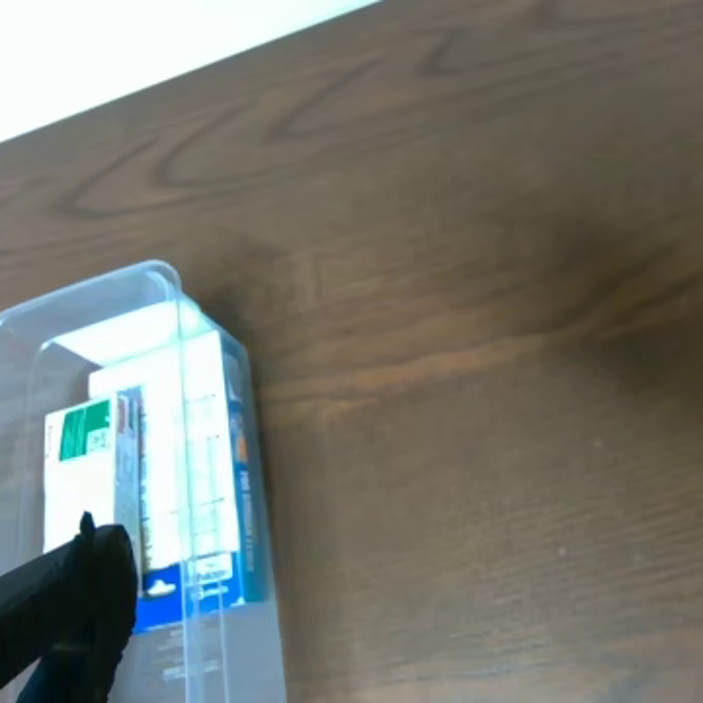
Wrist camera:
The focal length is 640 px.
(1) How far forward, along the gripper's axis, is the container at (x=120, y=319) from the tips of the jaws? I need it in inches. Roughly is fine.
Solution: 12in
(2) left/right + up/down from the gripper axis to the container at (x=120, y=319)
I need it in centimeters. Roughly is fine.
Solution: left by 21cm, then down by 8cm
